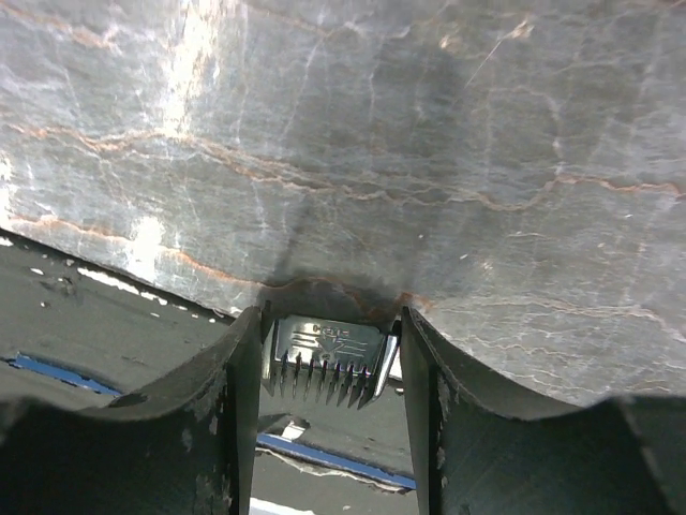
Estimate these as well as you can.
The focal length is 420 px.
Pixel (x=512, y=235) — depth in mm? Digits only. 133
Which is farther away in this picture, pixel (x=64, y=440) or pixel (x=30, y=285)? pixel (x=30, y=285)
Tell me how far into the scene pixel (x=455, y=314) sits, measured from the camera. [mm] Digits only. 153
Roughly how far is pixel (x=547, y=266) from pixel (x=64, y=440) in the actual scene in mm? Digits only. 139
Range to pixel (x=389, y=408) in mm? Digits only. 184
Determine whether pixel (x=547, y=266) or pixel (x=221, y=16) is closer to the camera. pixel (x=221, y=16)
